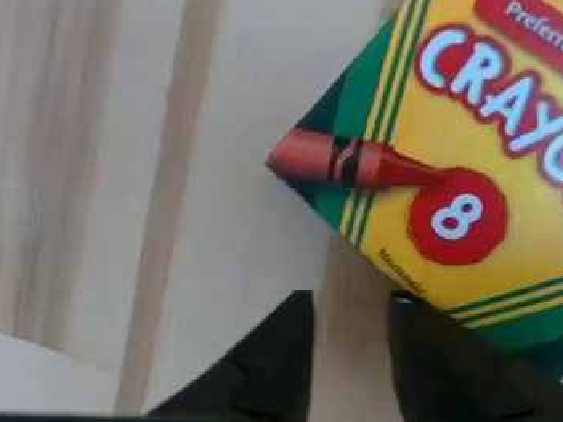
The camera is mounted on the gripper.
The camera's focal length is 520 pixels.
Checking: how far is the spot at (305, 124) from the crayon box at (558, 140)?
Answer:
Around 4.2 cm.
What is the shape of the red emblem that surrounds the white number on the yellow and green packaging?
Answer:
The red emblem is approximately circular.
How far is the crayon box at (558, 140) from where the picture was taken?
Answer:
Around 8.2 cm.
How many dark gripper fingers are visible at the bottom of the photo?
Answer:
Two dark gripper fingers are visible.
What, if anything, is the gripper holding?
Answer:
Nothing.
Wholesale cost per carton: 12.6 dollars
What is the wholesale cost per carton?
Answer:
12.6 dollars
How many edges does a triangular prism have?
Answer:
Nine edges
